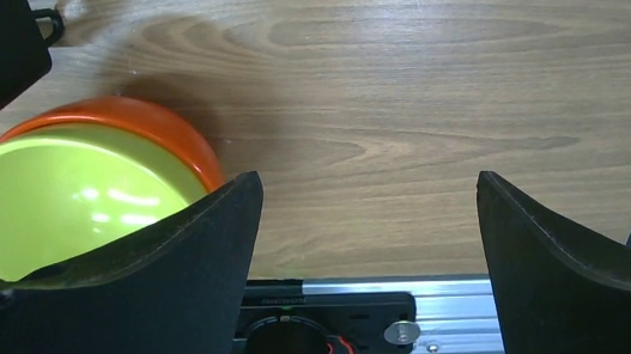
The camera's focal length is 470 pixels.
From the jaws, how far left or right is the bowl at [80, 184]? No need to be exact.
left 15 cm
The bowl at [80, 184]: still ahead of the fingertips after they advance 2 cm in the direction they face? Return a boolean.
true
